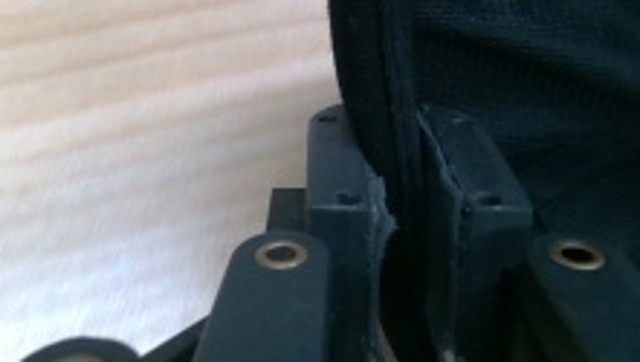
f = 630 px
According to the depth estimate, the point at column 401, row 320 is four inches from the camera.
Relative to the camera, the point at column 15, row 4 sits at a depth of six inches.
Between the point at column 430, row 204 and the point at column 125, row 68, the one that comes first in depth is the point at column 430, row 204.
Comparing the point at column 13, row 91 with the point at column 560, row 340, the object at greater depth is the point at column 13, row 91.
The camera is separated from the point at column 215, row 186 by six inches.
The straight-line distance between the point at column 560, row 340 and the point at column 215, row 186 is four inches.
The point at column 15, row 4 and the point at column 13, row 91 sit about one inch from each other.
